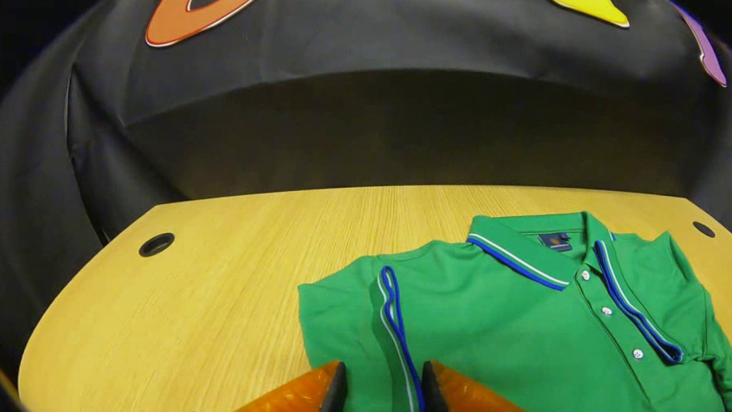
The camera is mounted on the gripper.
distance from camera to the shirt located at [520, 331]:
125 mm.
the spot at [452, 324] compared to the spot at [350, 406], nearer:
The spot at [350, 406].
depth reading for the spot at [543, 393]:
81 mm.
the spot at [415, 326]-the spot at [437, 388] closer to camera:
The spot at [437, 388].
